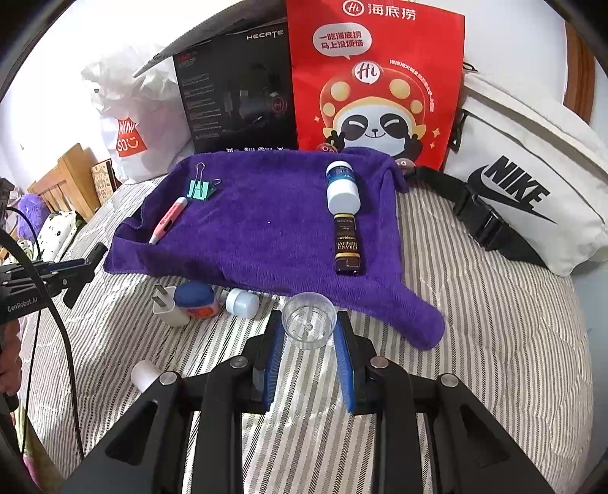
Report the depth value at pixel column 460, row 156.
It's 262 millimetres away.
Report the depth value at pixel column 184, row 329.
It's 188 millimetres away.
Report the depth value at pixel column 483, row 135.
It's 214 millimetres away.
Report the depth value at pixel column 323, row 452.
It's 121 millimetres away.
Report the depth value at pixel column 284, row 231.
It's 253 millimetres away.
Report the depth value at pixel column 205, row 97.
It's 297 millimetres away.
